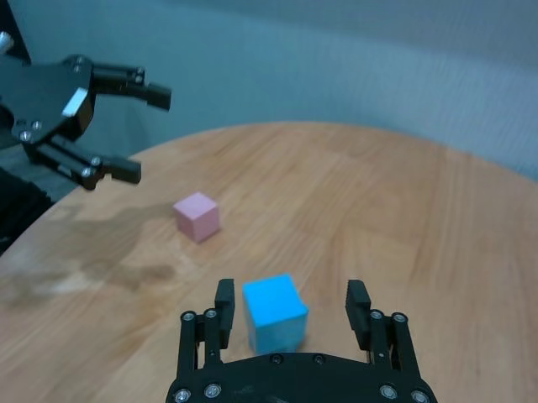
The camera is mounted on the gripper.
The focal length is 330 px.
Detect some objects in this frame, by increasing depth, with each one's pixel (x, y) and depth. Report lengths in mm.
blue cube: [276, 316]; 183 mm
pink cube: [197, 215]; 295 mm

